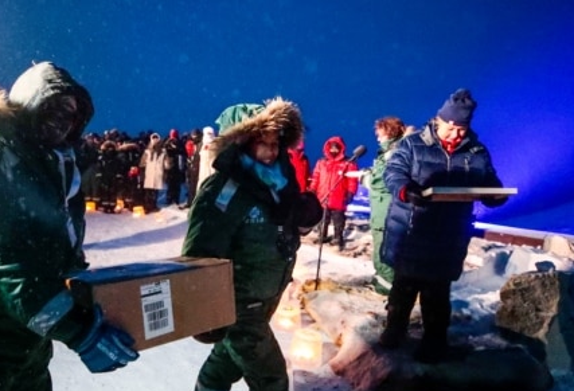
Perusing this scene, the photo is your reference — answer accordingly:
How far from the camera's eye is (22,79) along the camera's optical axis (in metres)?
1.77

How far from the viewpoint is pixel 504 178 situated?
19908 mm

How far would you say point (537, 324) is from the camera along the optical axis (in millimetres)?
4240

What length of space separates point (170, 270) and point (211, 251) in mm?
663

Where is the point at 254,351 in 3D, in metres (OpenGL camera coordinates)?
(-0.19, -0.93, -2.35)

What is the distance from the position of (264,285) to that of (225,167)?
2.44 feet

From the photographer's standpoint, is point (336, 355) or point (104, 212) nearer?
point (336, 355)

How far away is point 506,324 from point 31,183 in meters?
4.55

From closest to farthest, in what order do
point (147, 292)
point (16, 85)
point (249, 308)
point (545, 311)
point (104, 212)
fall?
point (147, 292)
point (16, 85)
point (249, 308)
point (545, 311)
point (104, 212)

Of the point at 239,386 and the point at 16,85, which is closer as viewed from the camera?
the point at 16,85

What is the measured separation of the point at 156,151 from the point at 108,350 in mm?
12147

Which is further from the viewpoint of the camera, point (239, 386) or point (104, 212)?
point (104, 212)

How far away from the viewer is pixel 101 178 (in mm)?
12453

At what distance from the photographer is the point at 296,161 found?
28.3 feet

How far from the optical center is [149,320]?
1510 mm

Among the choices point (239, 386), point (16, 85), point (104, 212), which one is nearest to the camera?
point (16, 85)

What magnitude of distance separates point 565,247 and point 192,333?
23.1ft

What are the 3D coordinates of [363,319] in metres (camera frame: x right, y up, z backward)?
(0.83, -1.36, -4.45)

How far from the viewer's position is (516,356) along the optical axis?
377 centimetres

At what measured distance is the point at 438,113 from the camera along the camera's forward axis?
12.0 feet

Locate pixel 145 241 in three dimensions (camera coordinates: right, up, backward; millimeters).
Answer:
(-3144, -1026, -8832)

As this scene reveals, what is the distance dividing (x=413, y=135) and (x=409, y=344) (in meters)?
1.99

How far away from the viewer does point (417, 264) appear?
3661 millimetres
